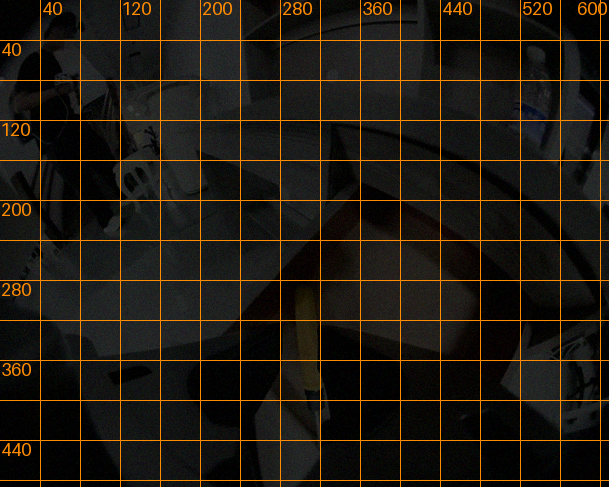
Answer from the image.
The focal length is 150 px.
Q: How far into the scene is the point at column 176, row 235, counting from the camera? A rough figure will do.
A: 631mm.
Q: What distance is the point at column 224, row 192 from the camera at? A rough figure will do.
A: 629mm.
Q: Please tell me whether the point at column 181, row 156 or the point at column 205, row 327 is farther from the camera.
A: The point at column 181, row 156.
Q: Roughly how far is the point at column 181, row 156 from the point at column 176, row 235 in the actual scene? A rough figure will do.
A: 520mm.
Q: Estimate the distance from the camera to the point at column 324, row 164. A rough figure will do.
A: 114mm.
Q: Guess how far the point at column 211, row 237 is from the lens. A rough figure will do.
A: 768mm.
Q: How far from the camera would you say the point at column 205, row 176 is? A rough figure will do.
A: 534mm.
